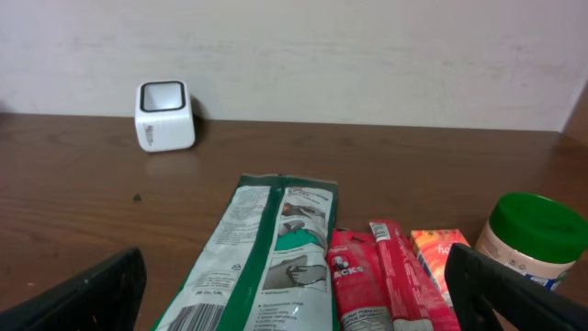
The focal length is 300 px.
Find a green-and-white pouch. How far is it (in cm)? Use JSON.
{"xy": [262, 257], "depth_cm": 26.7}
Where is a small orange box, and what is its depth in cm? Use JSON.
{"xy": [439, 253], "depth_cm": 28.7}
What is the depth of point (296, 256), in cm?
25.6
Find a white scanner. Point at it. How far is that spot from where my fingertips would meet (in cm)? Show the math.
Where the fingertips would meet: pixel (290, 273), depth ≈ 9.5 cm
White scanner: pixel (165, 116), depth ≈ 47.4 cm
Ahead = object depth - fingertip depth = 47.4 - 9.5 = 37.9 cm
Right of the fingertips ≈ -20.0 cm
Down from the fingertips ≈ -11.2 cm
Distance = √(ahead² + right² + down²) = √(37.9² + (-20.0)² + (-11.2)²) = 44.3 cm
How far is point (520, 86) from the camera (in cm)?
57.8
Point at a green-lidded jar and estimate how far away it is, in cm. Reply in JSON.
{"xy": [532, 240], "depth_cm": 24.1}
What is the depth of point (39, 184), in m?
0.42
